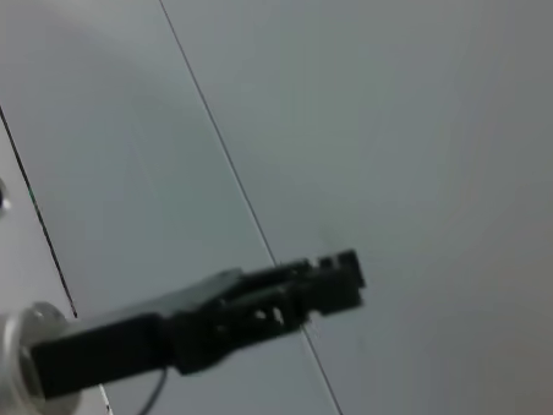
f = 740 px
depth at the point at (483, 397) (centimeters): 55.3
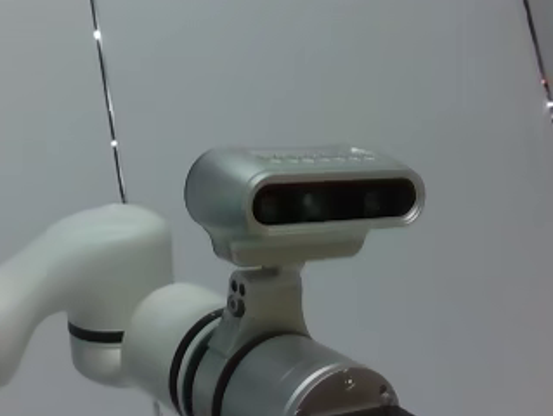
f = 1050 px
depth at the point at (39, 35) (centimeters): 88.3
